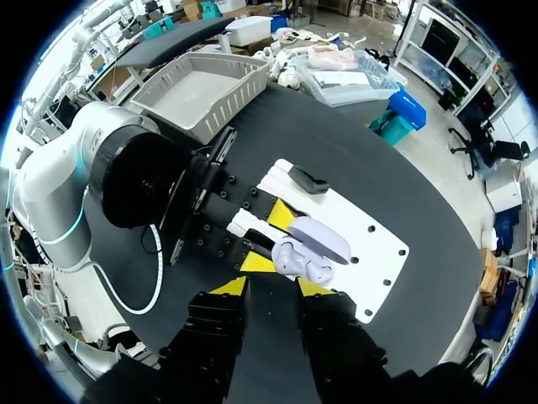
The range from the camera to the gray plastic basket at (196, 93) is 0.382 metres.
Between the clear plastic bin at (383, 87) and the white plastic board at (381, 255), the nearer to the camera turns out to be the white plastic board.
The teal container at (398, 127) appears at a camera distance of 0.875 metres.
